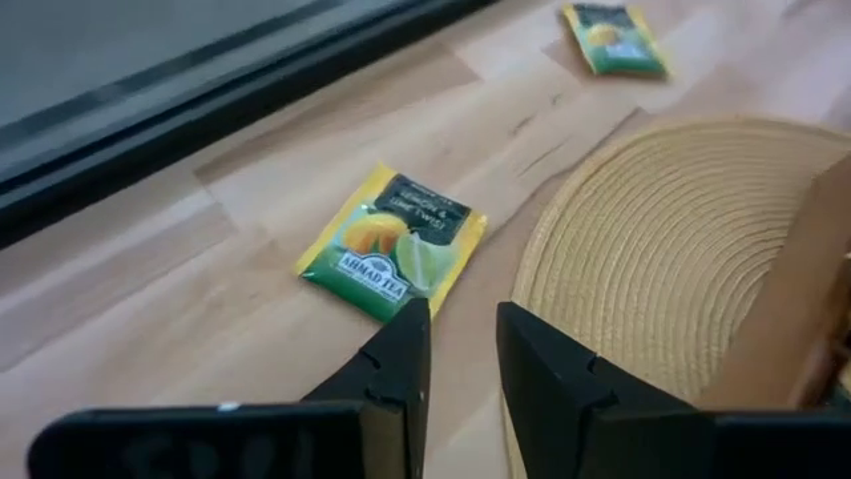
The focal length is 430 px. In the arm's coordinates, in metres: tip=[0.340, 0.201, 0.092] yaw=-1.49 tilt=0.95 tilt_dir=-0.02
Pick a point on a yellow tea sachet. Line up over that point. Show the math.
Yellow tea sachet: pixel (388, 254)
Spot straight below the gripper: (427, 398)
Error right in the image ≈ -0.020 m
Error up in the image ≈ 0.063 m
Image right, in the arm's axes = (cos(yaw), sin(yaw)) = (cos(-1.49), sin(-1.49)) = (0.081, -0.997)
Image up, in the arm's axes = (-sin(yaw), cos(yaw)) = (0.997, 0.081)
Move = error right * image right + error up * image up = -0.020 * (0.081, -0.997) + 0.063 * (0.997, 0.081) = (0.061, 0.025) m
Target = tip + move = (0.340, 0.201) + (0.061, 0.025) = (0.401, 0.226) m
Length of the move = sqrt(0.061^2 + 0.025^2) = 0.066 m
Lined up already (within 0.02 m)? 0.066 >= 0.02, so no
